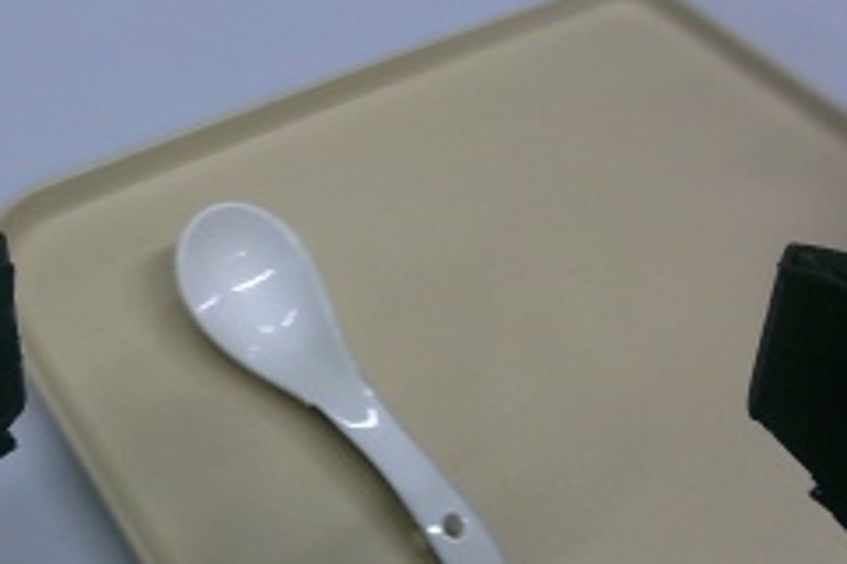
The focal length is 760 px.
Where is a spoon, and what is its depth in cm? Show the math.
Pixel: (257, 303)
Endpoints: (190, 222), (485, 526)
Size in pixels = √((485 - 190)² + (526 - 222)²) = 424 px
Real size ≈ 12.3 cm
Depth = focal length × real size / size in pixels = 760 × 12.3 / 424 = 22.0 cm
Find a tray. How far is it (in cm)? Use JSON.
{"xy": [547, 183], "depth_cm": 31.0}
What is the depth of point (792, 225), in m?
0.320
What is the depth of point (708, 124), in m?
0.355
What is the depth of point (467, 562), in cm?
20.3
